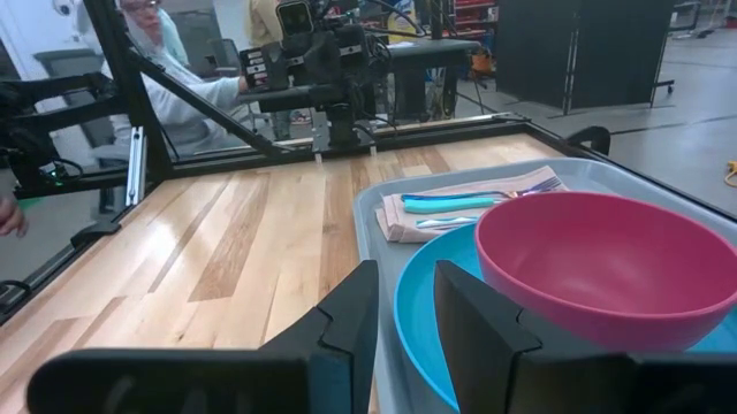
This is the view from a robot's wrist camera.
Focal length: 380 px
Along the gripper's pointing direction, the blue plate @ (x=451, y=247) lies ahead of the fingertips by 228 millimeters.
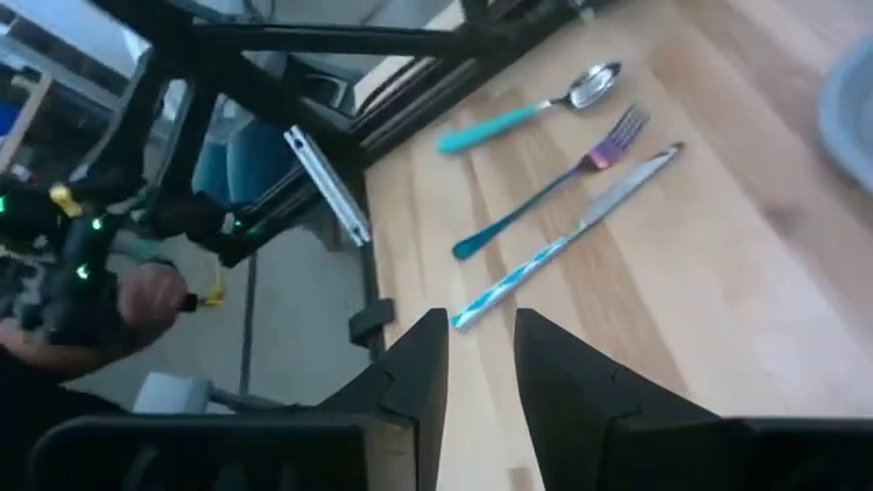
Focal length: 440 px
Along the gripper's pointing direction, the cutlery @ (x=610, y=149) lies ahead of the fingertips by 274 millimeters.
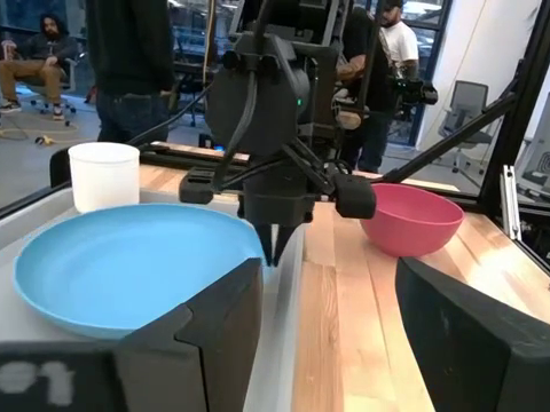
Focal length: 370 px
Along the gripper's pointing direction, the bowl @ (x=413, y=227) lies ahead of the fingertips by 336 millimeters.
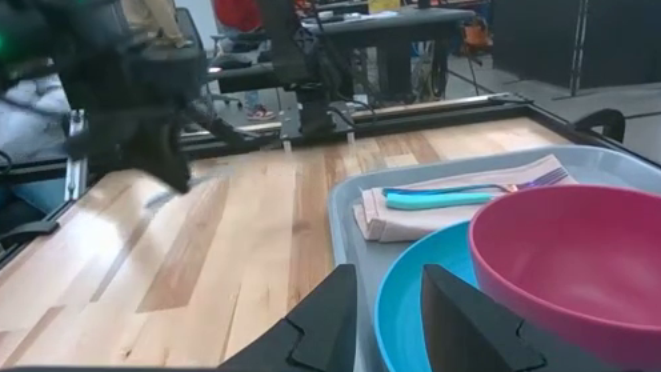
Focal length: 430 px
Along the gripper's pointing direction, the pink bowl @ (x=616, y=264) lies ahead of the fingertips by 170 millimeters.
